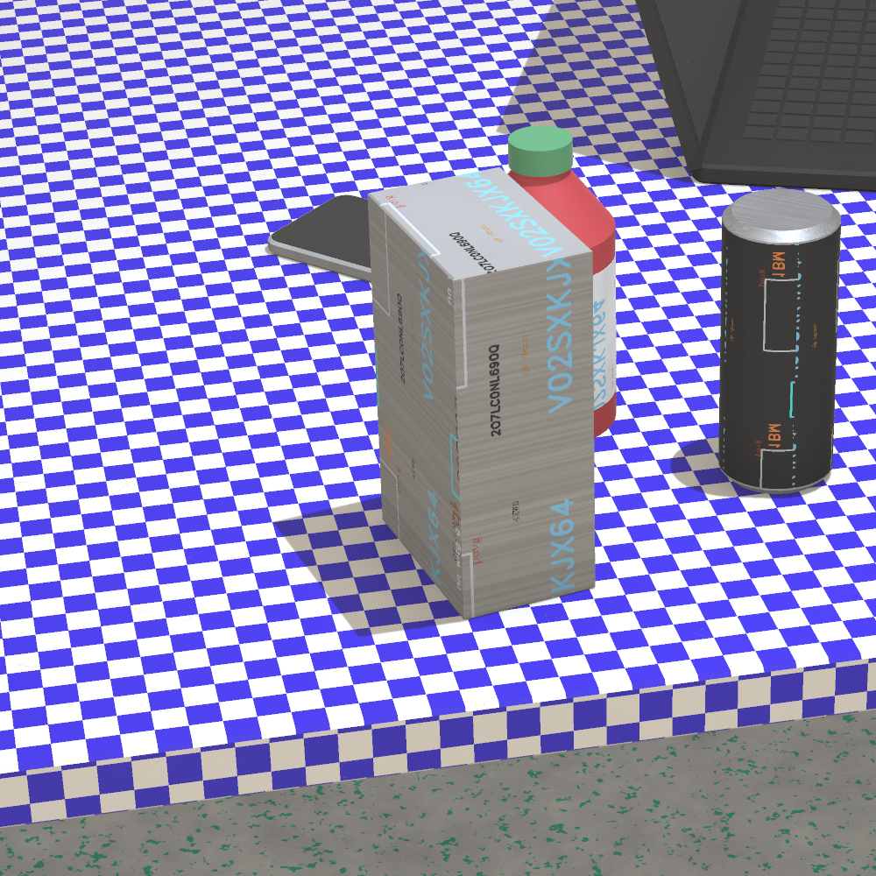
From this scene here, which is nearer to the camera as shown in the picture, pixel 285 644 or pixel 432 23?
pixel 285 644

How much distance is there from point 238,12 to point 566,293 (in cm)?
76.1

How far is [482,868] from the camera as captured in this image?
2647 mm

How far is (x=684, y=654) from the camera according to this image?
1.304 metres

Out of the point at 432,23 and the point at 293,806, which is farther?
the point at 293,806

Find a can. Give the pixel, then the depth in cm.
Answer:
[778,340], 137.8 cm

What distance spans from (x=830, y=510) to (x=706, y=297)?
226 millimetres

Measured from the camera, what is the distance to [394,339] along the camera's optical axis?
133.9 centimetres

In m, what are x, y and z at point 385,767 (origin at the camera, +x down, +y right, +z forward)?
(0.137, -0.022, 1.281)

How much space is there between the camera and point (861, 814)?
8.855 feet

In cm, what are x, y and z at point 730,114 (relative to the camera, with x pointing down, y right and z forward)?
(-18.8, 16.9, 178.4)

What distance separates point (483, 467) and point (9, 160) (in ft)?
1.910

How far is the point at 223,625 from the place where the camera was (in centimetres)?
133.6

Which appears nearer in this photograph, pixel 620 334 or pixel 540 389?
pixel 540 389

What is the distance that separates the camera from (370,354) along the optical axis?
1.558 meters

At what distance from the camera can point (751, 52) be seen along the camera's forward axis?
186.7cm

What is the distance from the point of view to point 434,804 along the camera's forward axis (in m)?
2.732

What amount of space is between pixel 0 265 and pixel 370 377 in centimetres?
24.8
